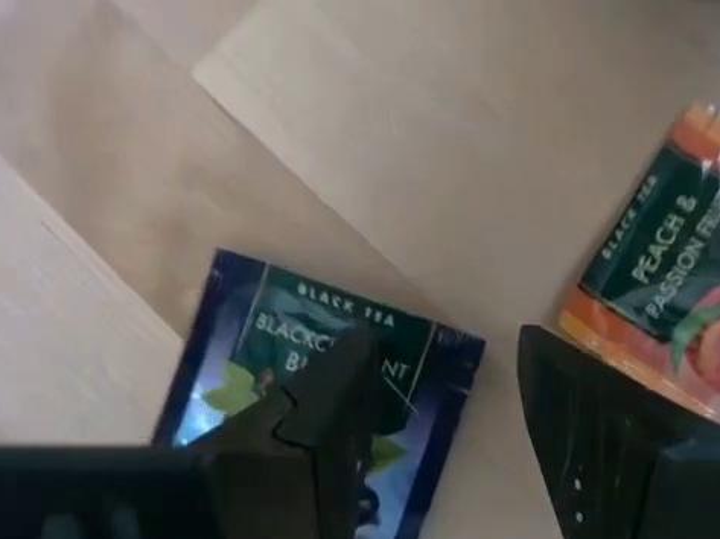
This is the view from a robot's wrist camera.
The gap between the jaw tips and the dark blackcurrant sachet seen at [267, 338] is about 4 centimeters.
